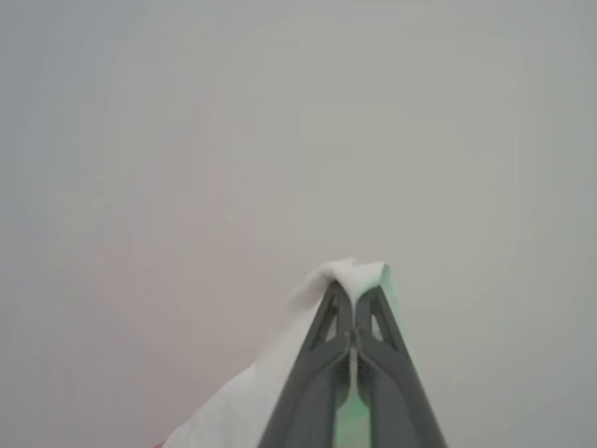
Measured in 3D, the distance from pixel (399, 25) to pixel (514, 6) is 10 cm.
From the look of it, pixel (558, 239) is 30 cm from the camera.
Seen from the camera, pixel (399, 25) lies at a depth of 32 cm.
Relative to the camera, pixel (425, 201) sits at a depth of 32 cm.
Pixel (283, 109) lies at roughly 35 cm from the camera.
